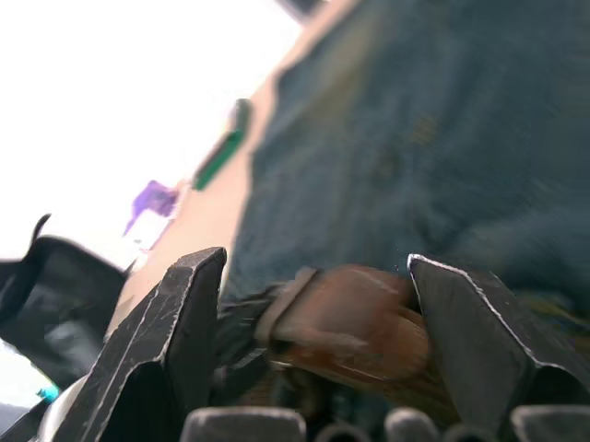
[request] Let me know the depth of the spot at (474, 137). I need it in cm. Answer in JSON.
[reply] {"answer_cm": 16.6}
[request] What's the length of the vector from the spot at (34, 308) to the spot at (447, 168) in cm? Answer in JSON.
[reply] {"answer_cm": 103.5}
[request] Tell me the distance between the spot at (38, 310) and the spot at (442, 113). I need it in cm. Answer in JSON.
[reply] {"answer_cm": 103.3}
